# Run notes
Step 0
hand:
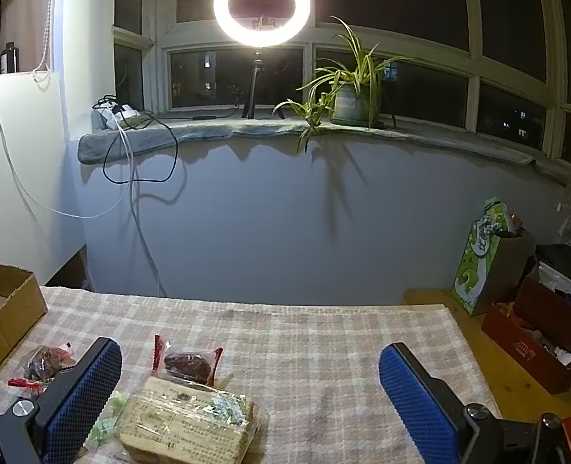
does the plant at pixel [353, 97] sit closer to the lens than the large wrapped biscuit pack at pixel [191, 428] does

No

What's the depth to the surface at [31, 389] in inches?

8.1

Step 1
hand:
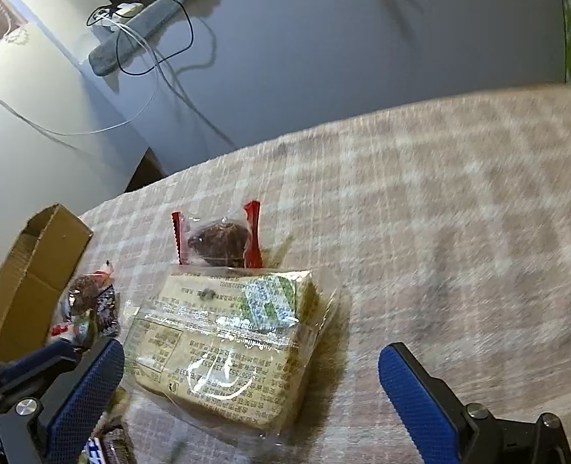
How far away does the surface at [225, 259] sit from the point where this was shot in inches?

7.6

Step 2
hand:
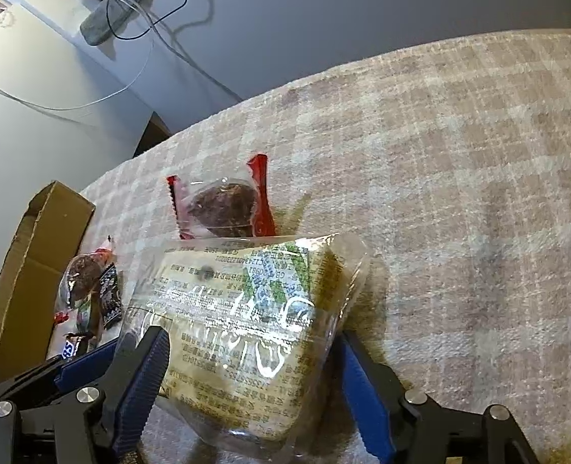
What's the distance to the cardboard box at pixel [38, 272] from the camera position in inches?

10.2

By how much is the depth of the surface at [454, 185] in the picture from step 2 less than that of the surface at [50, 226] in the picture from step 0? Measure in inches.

19.6

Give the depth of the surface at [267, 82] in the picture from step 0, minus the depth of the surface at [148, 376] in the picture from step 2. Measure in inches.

50.3

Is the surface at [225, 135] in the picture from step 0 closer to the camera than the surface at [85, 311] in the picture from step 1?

No

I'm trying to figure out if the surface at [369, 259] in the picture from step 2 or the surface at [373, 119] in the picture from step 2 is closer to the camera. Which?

surface at [369, 259] in the picture from step 2

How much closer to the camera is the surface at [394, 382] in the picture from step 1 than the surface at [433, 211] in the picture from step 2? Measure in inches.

1.6

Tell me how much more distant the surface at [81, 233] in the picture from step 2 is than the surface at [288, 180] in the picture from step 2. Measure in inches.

5.1

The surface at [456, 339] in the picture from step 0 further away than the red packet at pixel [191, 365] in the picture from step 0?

Yes

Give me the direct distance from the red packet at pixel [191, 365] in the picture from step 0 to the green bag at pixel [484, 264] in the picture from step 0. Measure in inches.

30.5

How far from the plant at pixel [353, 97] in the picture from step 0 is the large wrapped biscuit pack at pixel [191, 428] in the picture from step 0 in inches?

27.5

